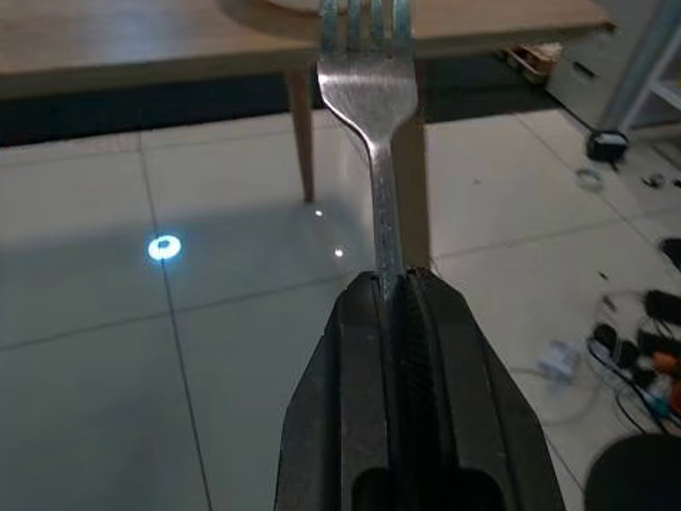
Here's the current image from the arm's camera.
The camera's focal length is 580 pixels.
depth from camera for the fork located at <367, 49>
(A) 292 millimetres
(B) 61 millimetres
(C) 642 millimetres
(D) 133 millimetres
(D)

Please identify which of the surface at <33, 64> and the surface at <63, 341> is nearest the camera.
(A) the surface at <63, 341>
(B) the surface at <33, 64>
(B)

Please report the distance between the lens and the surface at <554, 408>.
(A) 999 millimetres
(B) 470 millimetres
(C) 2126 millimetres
(A)

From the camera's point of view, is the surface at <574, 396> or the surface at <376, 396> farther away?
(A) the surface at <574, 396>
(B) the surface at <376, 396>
(A)

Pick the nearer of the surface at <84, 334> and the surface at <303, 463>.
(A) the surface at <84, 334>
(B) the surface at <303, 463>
(B)

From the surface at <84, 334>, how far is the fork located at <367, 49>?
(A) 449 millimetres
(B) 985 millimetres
(B)

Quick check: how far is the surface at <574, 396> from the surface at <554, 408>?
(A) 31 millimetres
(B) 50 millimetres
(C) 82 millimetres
(B)

